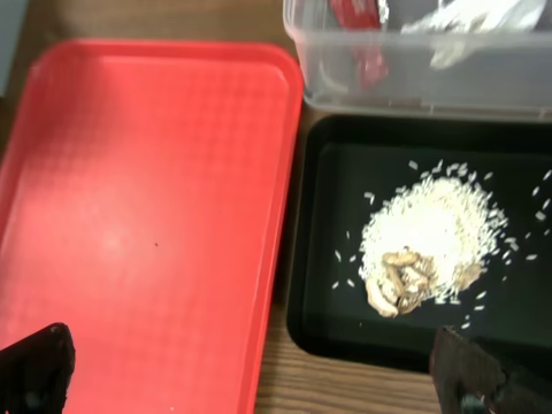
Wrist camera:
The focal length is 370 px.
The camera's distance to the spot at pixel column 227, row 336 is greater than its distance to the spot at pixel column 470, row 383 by 23.4 centimeters.
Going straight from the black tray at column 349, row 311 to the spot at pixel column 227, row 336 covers 10.4 centimeters.
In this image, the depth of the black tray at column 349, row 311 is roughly 30.7 centimeters.
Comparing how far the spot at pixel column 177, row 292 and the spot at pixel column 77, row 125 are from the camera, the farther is the spot at pixel column 77, row 125.
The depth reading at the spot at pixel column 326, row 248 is 31.9 centimeters.
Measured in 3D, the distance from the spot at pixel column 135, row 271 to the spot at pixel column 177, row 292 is 4.7 centimeters.
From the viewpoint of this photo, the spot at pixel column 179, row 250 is 33.7 centimeters away.
